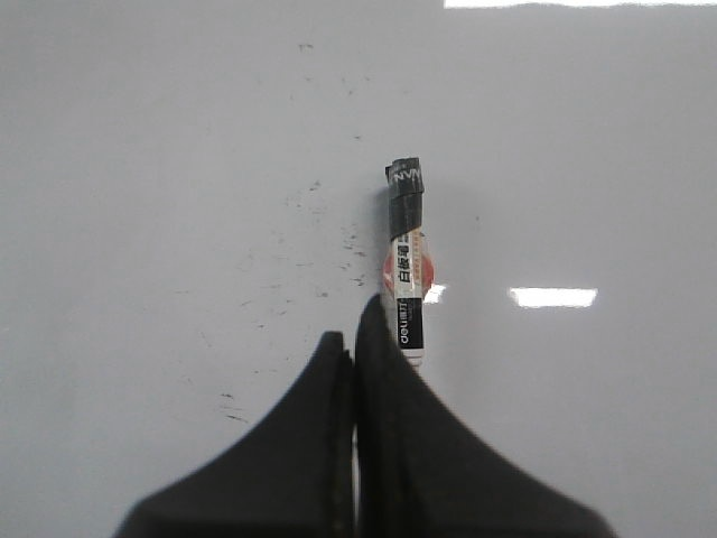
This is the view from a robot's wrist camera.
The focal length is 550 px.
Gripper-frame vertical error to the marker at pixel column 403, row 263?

4.6cm down

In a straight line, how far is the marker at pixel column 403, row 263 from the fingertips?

around 19.7cm

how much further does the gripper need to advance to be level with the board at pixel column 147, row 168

around 24.8cm

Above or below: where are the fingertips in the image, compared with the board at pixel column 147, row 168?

below

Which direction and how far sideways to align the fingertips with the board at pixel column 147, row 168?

12.9cm to the left

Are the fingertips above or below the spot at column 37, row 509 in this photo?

above

